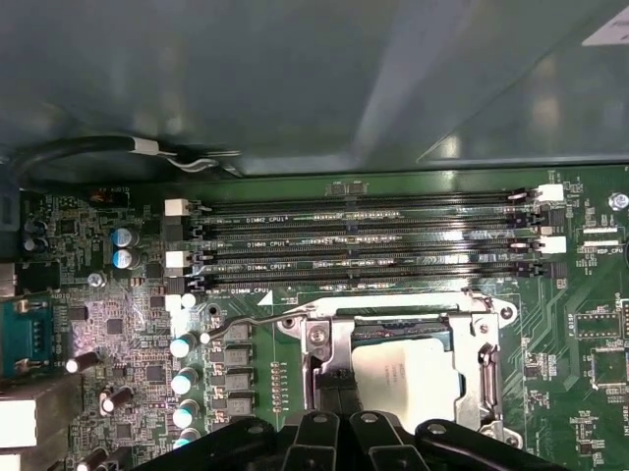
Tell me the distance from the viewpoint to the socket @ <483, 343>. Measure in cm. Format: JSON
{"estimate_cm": 16.2}
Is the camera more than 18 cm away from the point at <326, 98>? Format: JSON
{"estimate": false}
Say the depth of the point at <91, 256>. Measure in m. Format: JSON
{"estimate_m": 0.168}
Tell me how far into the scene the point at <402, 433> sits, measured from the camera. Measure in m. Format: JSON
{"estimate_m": 0.107}
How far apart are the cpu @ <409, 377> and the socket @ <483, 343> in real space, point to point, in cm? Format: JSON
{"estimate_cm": 3.4}
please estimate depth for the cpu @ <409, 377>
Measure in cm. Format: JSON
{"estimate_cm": 16.1}
